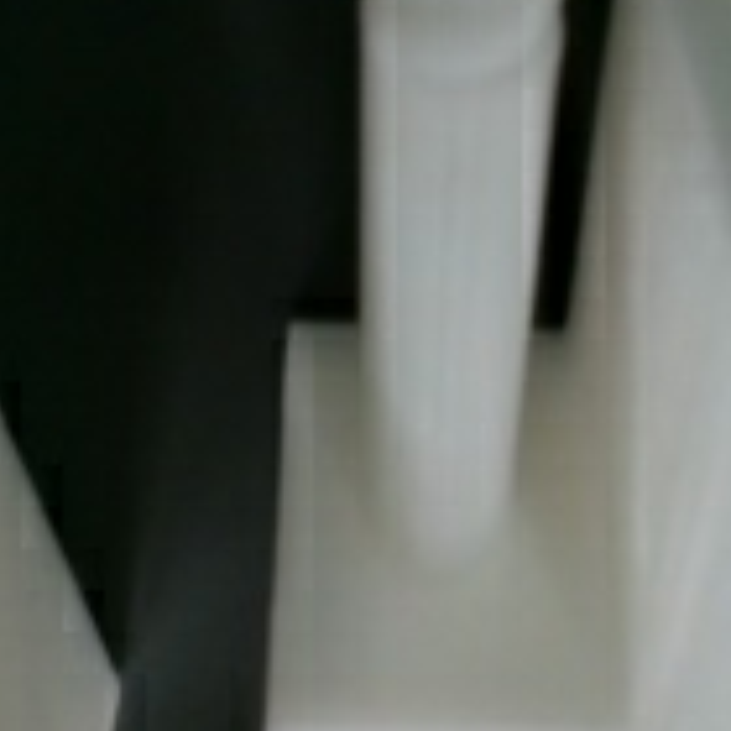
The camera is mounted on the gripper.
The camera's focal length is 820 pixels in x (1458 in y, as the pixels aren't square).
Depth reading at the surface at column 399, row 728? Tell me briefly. It's 69 mm away.
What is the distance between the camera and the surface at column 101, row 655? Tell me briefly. 111 mm from the camera.
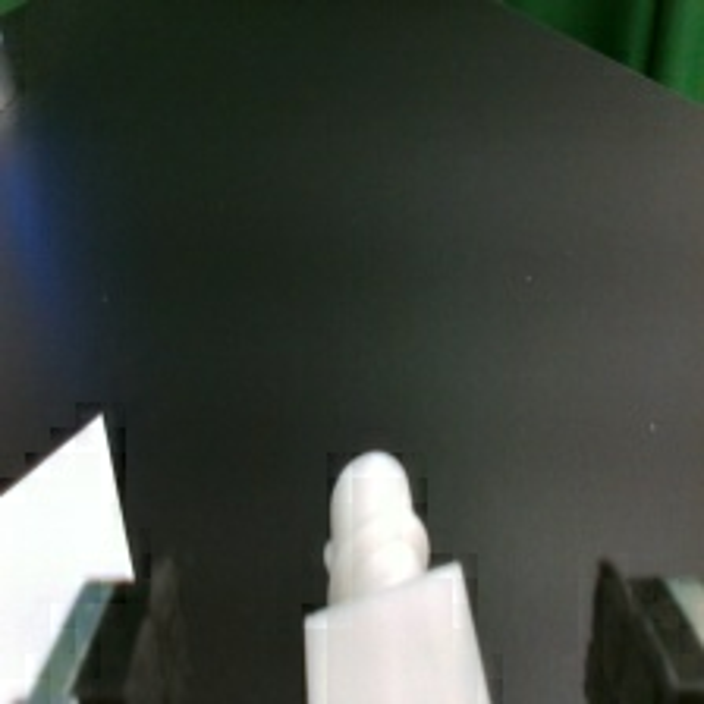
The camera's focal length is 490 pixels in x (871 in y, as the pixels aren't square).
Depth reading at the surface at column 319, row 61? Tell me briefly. It's 301 mm away.
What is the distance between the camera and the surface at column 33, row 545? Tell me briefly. 156 mm from the camera.
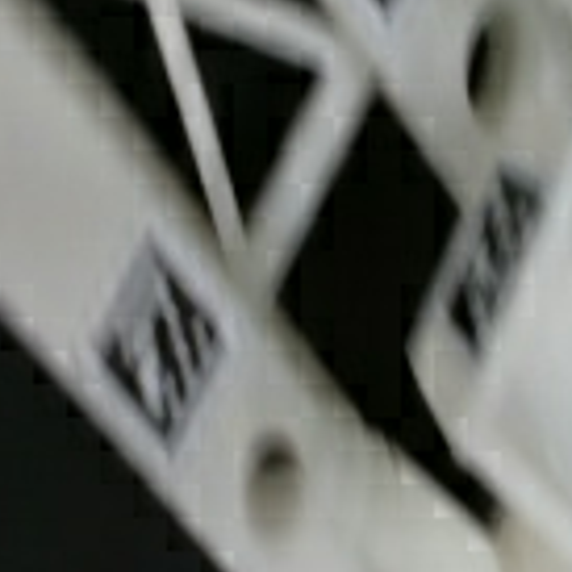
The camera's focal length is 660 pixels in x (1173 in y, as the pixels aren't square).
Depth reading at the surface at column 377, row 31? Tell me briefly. It's 135 mm away.
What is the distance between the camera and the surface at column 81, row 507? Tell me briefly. 172 mm from the camera.
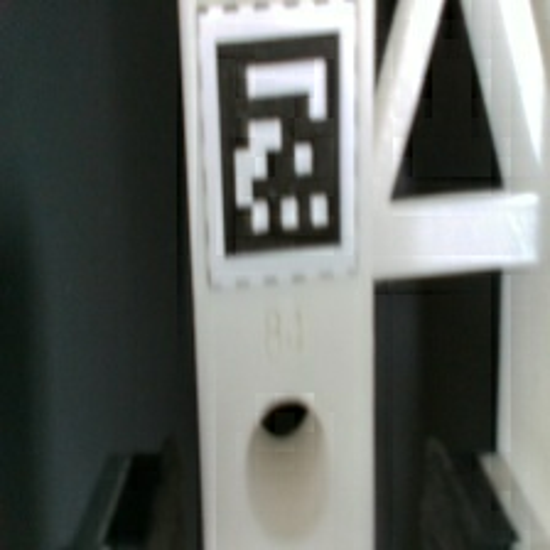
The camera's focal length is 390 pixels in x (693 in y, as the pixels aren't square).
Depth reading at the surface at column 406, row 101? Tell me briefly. It's 72 mm away.
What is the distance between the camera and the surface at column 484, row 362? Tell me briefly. 98 mm from the camera.
